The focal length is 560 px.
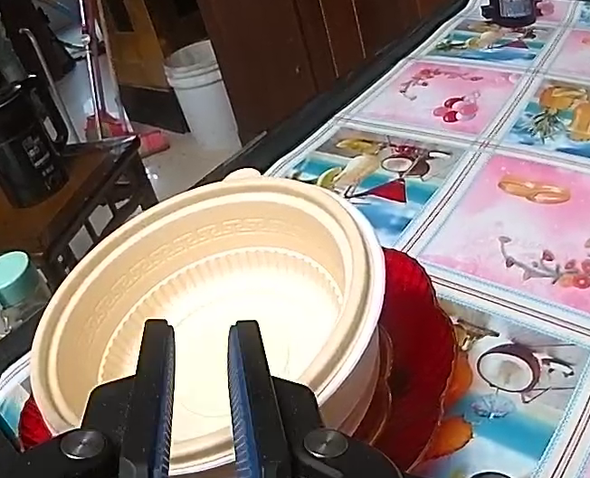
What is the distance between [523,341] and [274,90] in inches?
63.75

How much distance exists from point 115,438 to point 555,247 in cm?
30.3

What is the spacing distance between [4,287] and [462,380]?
0.45m

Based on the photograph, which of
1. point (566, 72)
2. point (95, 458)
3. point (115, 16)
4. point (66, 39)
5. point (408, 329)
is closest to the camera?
point (95, 458)

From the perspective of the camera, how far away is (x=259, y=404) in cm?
9.0

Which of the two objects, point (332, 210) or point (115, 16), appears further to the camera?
point (115, 16)

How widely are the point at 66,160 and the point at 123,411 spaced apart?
1232 millimetres

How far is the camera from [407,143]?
0.44 metres

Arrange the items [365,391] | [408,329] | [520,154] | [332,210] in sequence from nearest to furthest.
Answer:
[365,391] → [332,210] → [408,329] → [520,154]

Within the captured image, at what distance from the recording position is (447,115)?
467 millimetres

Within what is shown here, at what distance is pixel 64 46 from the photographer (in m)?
3.63

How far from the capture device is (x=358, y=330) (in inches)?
7.21

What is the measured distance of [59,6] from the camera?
3.42 m

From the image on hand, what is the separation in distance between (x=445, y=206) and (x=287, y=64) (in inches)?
55.64

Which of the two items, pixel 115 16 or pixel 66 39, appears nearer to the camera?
pixel 115 16

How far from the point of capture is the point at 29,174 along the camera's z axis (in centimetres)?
104.7

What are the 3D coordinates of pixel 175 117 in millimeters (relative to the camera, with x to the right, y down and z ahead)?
(-493, -509, 2245)

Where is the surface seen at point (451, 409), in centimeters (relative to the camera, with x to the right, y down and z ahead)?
(7.6, 8.1, 25.1)

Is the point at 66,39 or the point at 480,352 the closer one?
the point at 480,352

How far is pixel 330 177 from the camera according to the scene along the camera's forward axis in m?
0.43

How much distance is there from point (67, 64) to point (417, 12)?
279.0 centimetres

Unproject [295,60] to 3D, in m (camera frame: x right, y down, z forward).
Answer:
(0.011, -0.541, 1.648)

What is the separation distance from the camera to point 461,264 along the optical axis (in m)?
0.33
